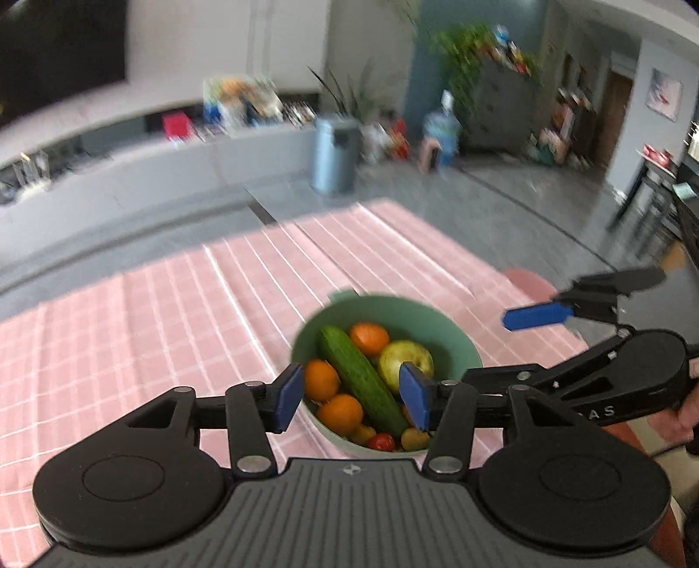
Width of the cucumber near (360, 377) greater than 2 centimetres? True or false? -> true
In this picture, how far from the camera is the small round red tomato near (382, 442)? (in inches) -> 11.2 inches.
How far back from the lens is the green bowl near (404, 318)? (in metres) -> About 0.386 metres from the camera.
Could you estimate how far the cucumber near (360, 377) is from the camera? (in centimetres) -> I'd say 32.3 centimetres.
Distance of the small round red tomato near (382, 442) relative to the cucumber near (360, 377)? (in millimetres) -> Straight line: 71 millimetres.
